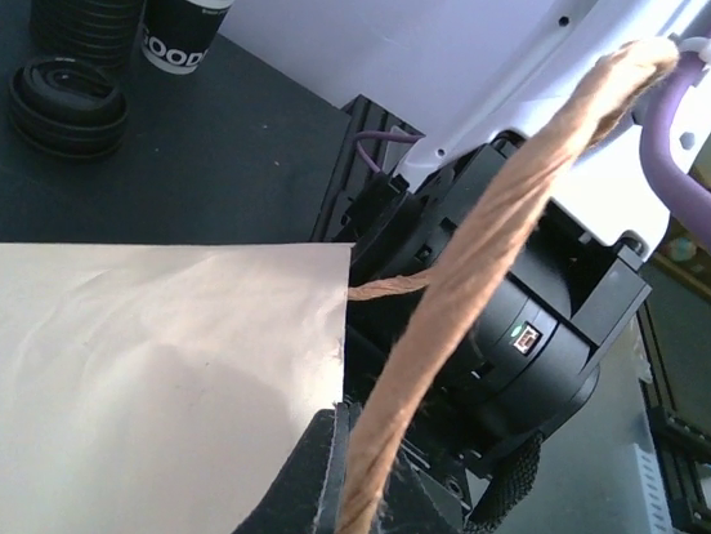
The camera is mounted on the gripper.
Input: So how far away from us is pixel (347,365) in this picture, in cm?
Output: Approx. 15.6cm
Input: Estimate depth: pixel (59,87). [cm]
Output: Approx. 39.2cm
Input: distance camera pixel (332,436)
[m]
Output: Approx. 0.078m
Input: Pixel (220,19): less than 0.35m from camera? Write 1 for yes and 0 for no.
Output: 0
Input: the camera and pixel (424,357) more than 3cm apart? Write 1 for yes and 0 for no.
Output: 1
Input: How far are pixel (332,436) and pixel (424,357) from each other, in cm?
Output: Approx. 1.9cm
